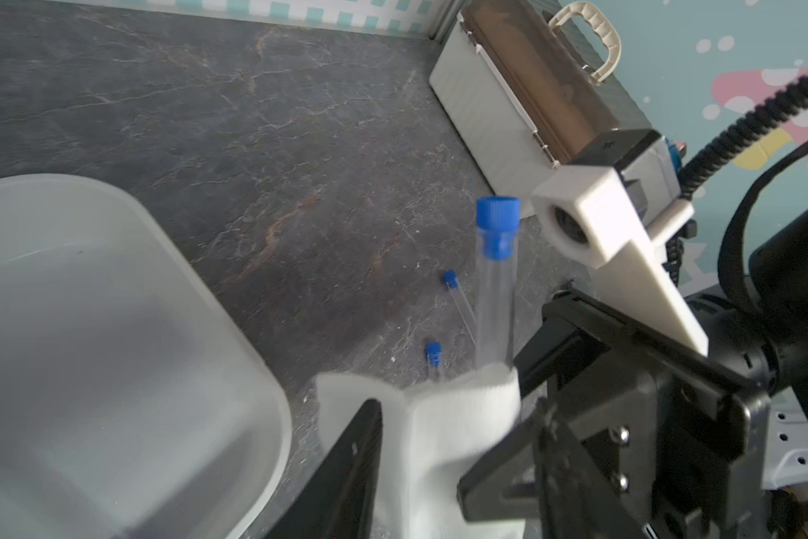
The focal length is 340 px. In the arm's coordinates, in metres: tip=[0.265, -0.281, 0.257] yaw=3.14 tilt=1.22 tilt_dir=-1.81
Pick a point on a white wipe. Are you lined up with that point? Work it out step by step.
White wipe: pixel (444, 421)
Where the gripper would land if it went straight down: (403, 437)
Error right in the image ≈ 0.014 m
Error up in the image ≈ 0.005 m
Image right, in the arm's axes = (cos(yaw), sin(yaw)) = (cos(3.14), sin(3.14)) = (-1.000, 0.002)
Image up, in the arm's axes = (-sin(yaw), cos(yaw)) = (-0.002, -1.000)
Move = error right × image right + error up × image up = 0.014 × (-1.000, 0.002) + 0.005 × (-0.002, -1.000) = (-0.014, -0.005) m
Goal = tip + move = (0.265, -0.281) + (-0.014, -0.005) = (0.251, -0.286) m
Length of the move = √((-0.014)² + (-0.005)²) = 0.015 m
Lined up (within 0.02 m)? 0.015 < 0.02, so yes
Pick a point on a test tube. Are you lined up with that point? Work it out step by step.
Test tube: pixel (498, 210)
Where the gripper would land if it went straight down: (403, 437)
Error right in the image ≈ 0.002 m
Error up in the image ≈ 0.055 m
Image right, in the arm's axes = (cos(yaw), sin(yaw)) = (cos(3.14), sin(3.14)) = (-1.000, 0.002)
Image up, in the arm's axes = (-sin(yaw), cos(yaw)) = (-0.002, -1.000)
Move = error right × image right + error up × image up = 0.002 × (-1.000, 0.002) + 0.055 × (-0.002, -1.000) = (-0.002, -0.055) m
Goal = tip + move = (0.265, -0.281) + (-0.002, -0.055) = (0.263, -0.336) m
Length of the move = √((-0.002)² + (-0.055)²) = 0.055 m
Lined up (within 0.02 m)? 0.055 ≥ 0.02, so no
